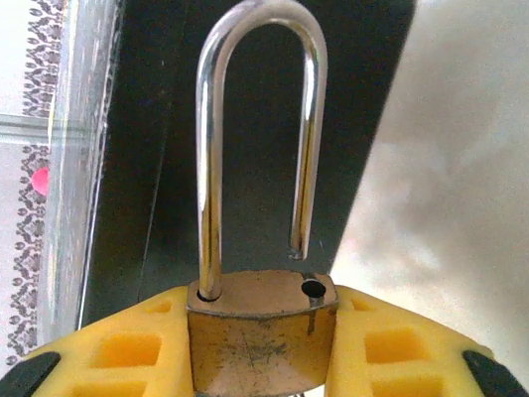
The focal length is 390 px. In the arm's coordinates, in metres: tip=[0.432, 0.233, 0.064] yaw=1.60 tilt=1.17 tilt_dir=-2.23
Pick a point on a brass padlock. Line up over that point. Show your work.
Brass padlock: pixel (261, 318)
Where the gripper would land: (399, 292)
Offset right in the picture ≈ 0.019 m, after correcting for the viewing angle (in raw pixels, the point is left of the landing spot)
Offset up in the picture ≈ 0.002 m
Picture right, in the arm's axes = (cos(yaw), sin(yaw)) = (cos(1.60), sin(1.60)) = (-0.029, 1.000)
Picture up, in the arm's axes = (-sin(yaw), cos(yaw)) = (-1.000, -0.029)
Move = offset right × picture right + offset up × picture up = 0.019 × (-0.029, 1.000) + 0.002 × (-1.000, -0.029) = (-0.003, 0.019) m
New position = tip + move = (0.432, 0.233) + (-0.003, 0.019) = (0.429, 0.252) m
Distance to move = √((-0.003)² + 0.019²) = 0.019 m
Lined up before the move (within 0.02 m)? 0.019 < 0.02, so yes
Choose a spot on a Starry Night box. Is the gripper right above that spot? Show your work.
Starry Night box: pixel (367, 70)
Where the gripper would land: (399, 292)
Offset right in the picture ≈ 0.006 m, after correcting for the viewing angle (in raw pixels, the point is left of the landing spot)
Offset up in the picture ≈ 0.067 m
Picture right, in the arm's axes = (cos(yaw), sin(yaw)) = (cos(1.60), sin(1.60)) = (-0.029, 1.000)
Picture up, in the arm's axes = (-sin(yaw), cos(yaw)) = (-1.000, -0.029)
Move = offset right × picture right + offset up × picture up = 0.006 × (-0.029, 1.000) + 0.067 × (-1.000, -0.029) = (-0.067, 0.004) m
New position = tip + move = (0.432, 0.233) + (-0.067, 0.004) = (0.365, 0.237) m
Distance to move = √((-0.067)² + 0.004²) = 0.067 m
Lined up (within 0.02 m)? 0.067 ≥ 0.02, so no
